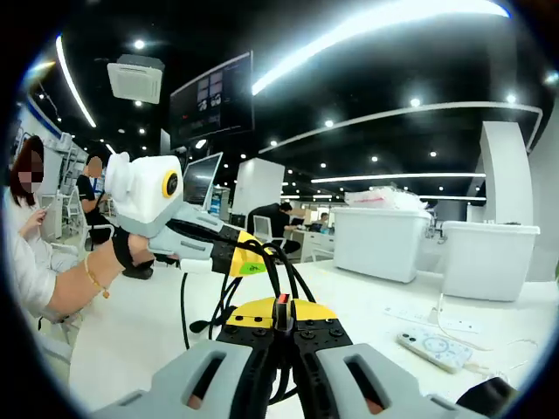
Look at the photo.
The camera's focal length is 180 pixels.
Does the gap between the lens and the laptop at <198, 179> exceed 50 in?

No.

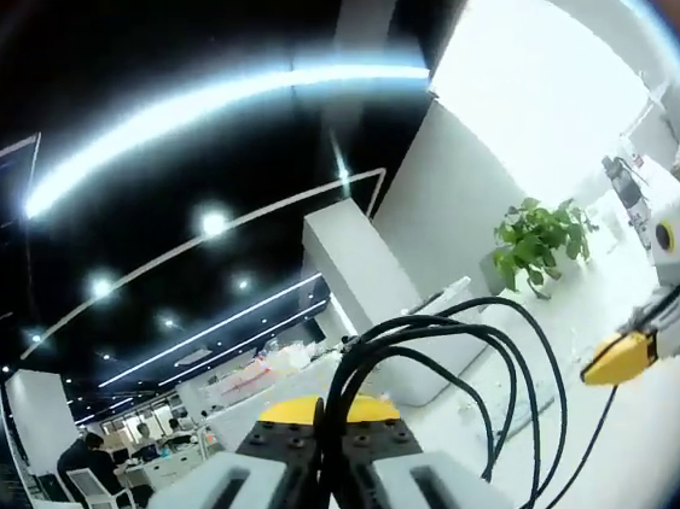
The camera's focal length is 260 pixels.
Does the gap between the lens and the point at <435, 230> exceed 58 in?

Yes.

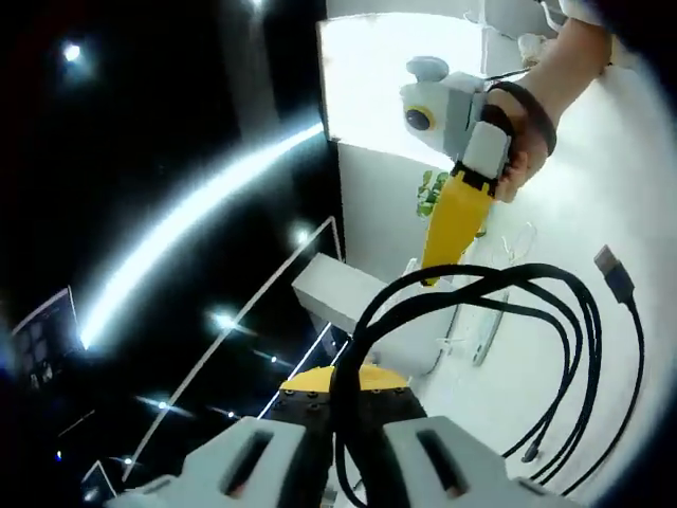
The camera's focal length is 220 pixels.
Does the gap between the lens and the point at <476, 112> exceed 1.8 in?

Yes.

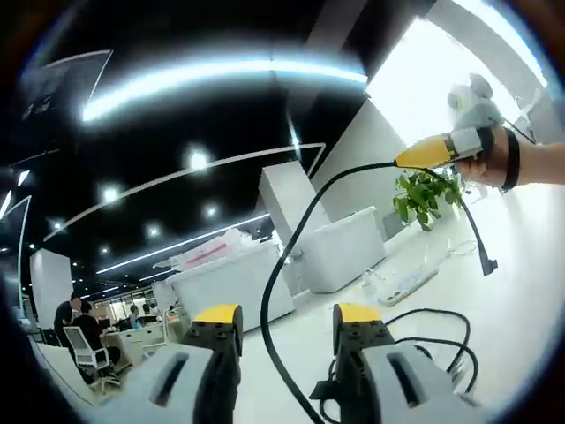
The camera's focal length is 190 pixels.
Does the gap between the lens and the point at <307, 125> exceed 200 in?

No.

